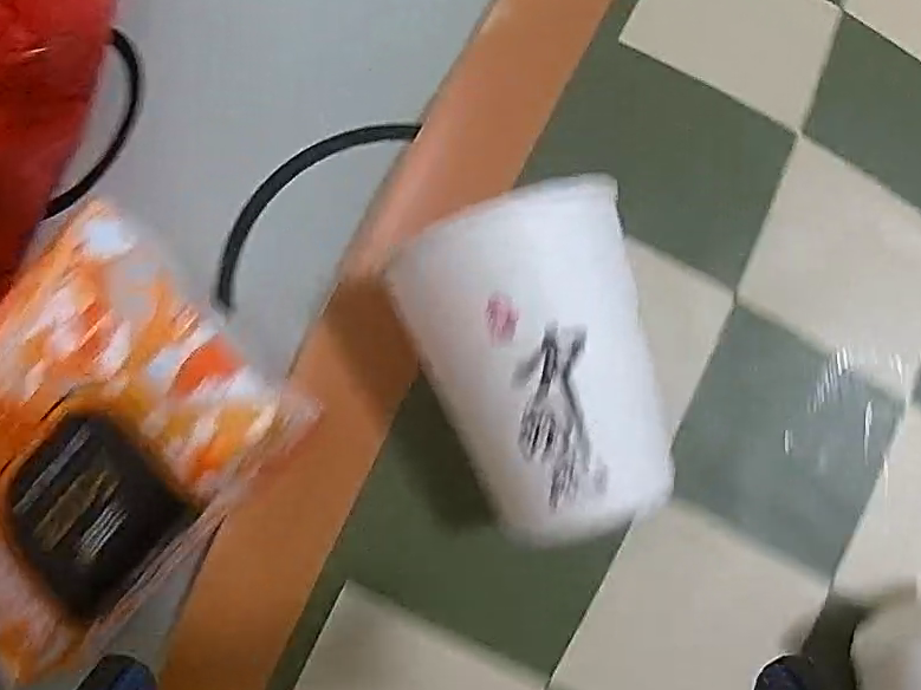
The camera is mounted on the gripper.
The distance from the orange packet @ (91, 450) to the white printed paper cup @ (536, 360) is 13 centimeters.
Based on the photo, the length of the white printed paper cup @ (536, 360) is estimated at 9 centimeters.
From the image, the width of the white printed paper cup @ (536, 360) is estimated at 6 centimeters.
